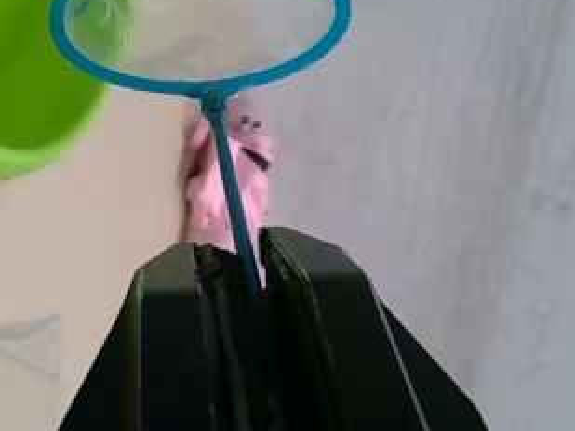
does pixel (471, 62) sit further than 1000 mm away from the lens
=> No.
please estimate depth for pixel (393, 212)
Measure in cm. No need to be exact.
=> 68 cm.
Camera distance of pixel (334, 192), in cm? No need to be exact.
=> 69 cm.
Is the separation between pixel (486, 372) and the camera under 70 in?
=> Yes.
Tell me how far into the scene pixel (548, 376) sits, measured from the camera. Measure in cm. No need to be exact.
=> 71 cm.
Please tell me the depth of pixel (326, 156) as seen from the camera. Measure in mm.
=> 680 mm.
